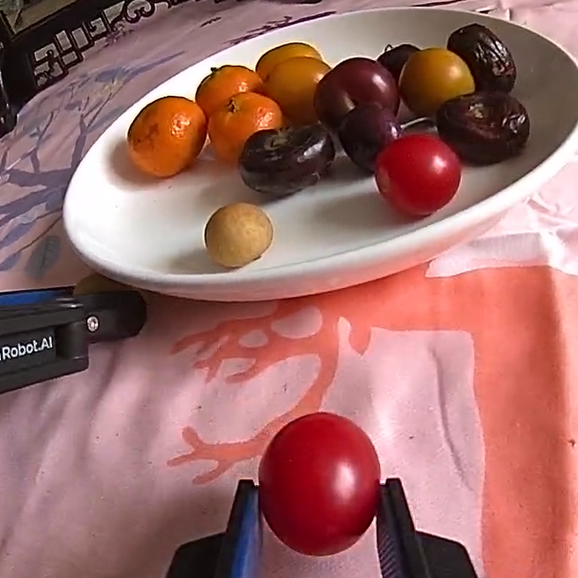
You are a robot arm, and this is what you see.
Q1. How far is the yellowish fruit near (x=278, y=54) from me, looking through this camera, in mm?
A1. 271 millimeters

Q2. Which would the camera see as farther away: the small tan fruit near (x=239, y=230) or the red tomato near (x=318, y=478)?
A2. The small tan fruit

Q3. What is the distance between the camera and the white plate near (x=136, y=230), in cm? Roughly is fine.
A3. 24 centimeters

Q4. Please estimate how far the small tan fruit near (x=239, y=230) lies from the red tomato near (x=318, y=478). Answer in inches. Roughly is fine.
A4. 4 inches

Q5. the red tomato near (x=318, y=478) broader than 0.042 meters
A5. No

